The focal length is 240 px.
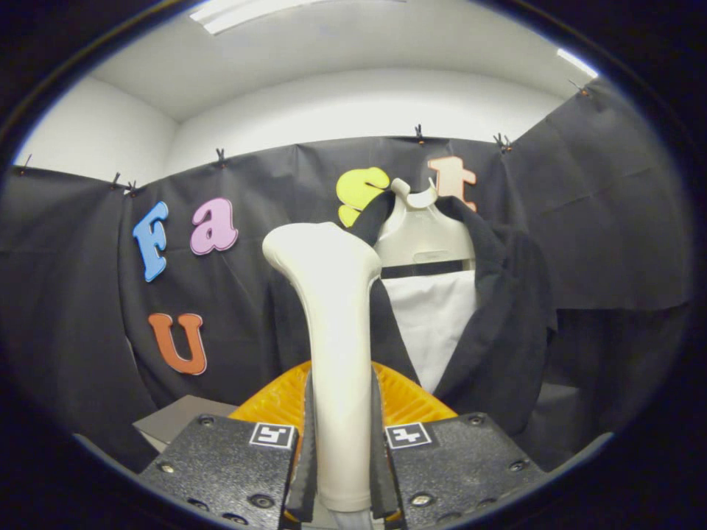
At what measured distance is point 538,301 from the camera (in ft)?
0.791

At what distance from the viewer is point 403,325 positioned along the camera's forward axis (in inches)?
9.97

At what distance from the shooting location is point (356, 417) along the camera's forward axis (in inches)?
3.45

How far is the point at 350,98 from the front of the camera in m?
0.860

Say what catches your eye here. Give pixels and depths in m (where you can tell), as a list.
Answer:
- white hanger (420,228)
- white inner panel (431,324): 0.251 m
- black jacket (501,324): 0.225 m
- cream-white garment steamer (333,324): 0.123 m

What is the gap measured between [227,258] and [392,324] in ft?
2.116

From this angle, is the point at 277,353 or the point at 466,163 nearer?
the point at 277,353

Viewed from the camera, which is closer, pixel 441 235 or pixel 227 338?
pixel 441 235

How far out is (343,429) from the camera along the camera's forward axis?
8.2 cm

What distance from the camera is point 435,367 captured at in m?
0.237

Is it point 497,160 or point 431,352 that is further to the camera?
point 497,160

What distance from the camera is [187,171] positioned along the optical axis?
2.363 ft

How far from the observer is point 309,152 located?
73.3 cm

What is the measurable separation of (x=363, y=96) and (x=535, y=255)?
3.639 feet

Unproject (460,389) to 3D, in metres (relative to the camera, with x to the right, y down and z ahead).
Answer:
(0.125, 0.164, 0.215)

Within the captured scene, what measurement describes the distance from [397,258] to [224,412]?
0.658 meters

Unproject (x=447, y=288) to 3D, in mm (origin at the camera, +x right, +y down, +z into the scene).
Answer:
(108, 30, 258)

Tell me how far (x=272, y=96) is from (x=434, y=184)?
1.073 meters
